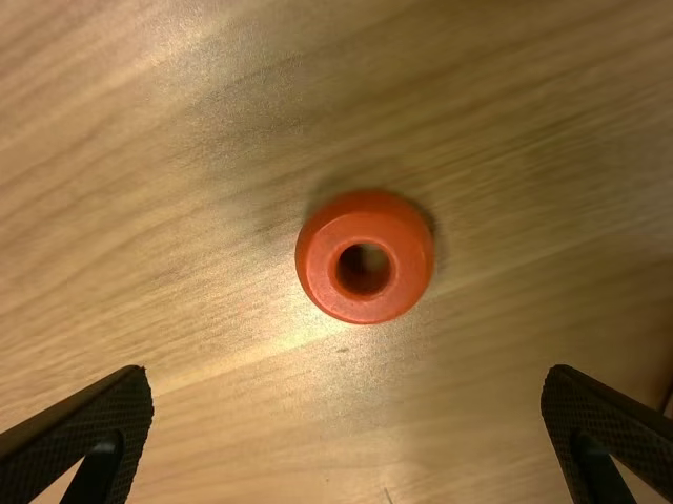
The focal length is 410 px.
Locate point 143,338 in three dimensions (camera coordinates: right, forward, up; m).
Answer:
(-0.077, 0.160, -0.035)

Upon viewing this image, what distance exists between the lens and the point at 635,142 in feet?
0.410

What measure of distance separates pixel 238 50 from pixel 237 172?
0.037 m

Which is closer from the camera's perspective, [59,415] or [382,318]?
[59,415]

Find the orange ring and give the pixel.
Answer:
(364, 300)

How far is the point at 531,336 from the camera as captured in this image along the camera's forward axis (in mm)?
151

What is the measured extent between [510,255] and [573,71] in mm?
59

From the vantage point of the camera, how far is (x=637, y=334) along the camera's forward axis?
14.8 cm

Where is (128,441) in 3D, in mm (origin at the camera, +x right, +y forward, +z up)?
(-38, 72, -34)

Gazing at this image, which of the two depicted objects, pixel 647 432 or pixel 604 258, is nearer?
pixel 647 432

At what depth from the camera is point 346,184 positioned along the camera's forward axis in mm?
135

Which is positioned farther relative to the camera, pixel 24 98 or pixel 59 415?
pixel 24 98

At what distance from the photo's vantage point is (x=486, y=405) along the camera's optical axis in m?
0.163

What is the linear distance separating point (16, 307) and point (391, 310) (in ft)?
0.475

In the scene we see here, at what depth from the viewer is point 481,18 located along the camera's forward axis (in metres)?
0.116

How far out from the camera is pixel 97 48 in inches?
4.86

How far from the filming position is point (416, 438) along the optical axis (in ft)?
0.560

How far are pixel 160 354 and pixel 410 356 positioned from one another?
0.322ft
